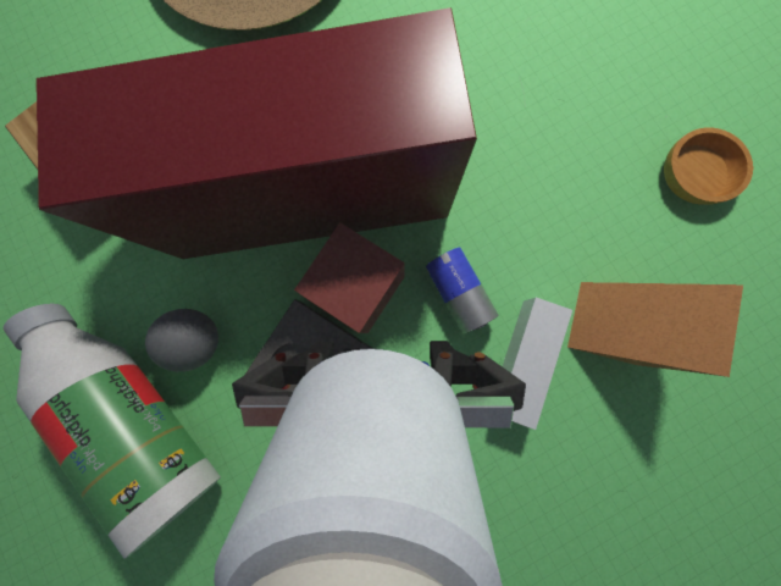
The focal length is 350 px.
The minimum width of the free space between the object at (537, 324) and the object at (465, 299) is 1.6 cm.
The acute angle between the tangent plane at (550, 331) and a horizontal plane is 0 degrees.
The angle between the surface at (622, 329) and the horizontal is 55 degrees.
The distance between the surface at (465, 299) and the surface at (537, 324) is 4.6 cm.
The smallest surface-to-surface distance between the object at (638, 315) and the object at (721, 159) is 6.9 cm.
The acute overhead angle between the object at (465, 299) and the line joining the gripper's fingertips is 63 degrees.
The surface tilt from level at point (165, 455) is 61 degrees.
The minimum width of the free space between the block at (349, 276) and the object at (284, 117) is 0.8 cm.
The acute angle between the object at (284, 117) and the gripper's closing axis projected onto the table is 8 degrees.
